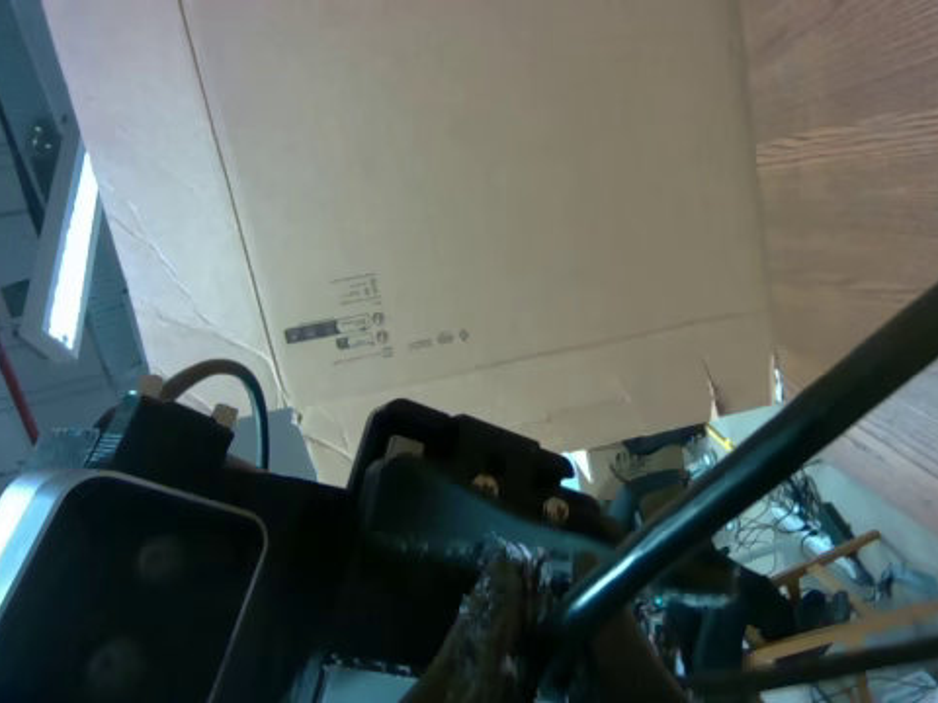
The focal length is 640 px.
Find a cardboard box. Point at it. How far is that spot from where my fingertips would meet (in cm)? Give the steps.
Where the fingertips would meet: at (561, 581), depth ≈ 9.5 cm
Cardboard box: at (426, 184), depth ≈ 79.1 cm
Forward = object depth - fingertip depth = 79.1 - 9.5 = 69.6 cm
Right of the fingertips ≈ -17.0 cm
Down from the fingertips ≈ -23.9 cm
Total distance = sqrt(forward^2 + right^2 + down^2) = sqrt(69.6^2 + (-17.0)^2 + (-23.9)^2) = 75.5 cm
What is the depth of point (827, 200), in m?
0.717
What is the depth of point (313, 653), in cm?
14.4
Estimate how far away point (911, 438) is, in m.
0.660
